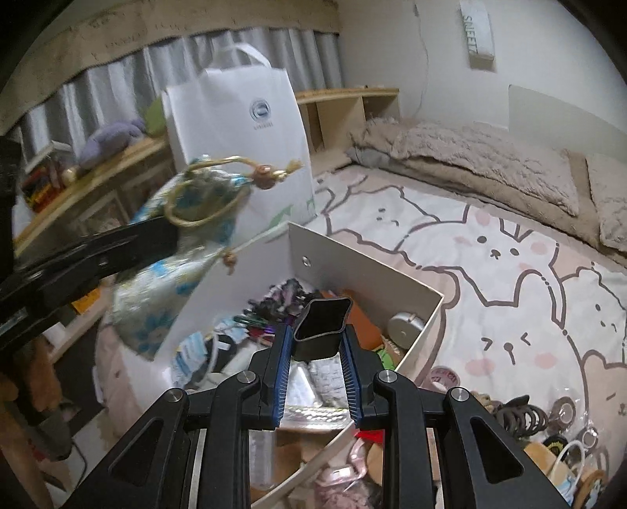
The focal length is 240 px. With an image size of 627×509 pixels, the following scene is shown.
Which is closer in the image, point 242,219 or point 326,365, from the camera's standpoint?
point 326,365

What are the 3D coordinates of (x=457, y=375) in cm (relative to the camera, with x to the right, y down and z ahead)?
(17.5, 13.1, 24.0)

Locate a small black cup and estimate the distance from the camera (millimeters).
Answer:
(321, 321), 108 millimeters

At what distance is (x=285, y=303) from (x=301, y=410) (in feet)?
0.586

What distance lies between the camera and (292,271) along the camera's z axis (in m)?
0.435

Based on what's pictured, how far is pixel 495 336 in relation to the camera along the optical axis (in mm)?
282

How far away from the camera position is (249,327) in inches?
13.26

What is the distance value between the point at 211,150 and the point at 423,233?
0.451 meters

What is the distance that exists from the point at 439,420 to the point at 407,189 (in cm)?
68.9

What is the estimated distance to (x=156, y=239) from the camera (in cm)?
9.1

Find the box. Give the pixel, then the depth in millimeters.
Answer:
(353,260), 319 millimeters

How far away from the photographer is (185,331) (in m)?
0.312

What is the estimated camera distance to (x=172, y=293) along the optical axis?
0.310 feet

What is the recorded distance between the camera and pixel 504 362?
246 millimetres

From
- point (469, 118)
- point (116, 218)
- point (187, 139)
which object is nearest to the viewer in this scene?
point (187, 139)

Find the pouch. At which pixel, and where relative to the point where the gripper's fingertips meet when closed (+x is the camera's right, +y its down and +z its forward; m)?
(184, 219), offset (-0.060, -0.059, -0.033)

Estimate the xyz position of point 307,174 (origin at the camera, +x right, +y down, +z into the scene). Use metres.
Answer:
(-0.019, -0.212, 0.516)

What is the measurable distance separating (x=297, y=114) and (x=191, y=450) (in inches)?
21.49

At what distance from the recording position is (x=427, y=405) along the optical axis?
0.211ft

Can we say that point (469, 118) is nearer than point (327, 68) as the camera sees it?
Yes
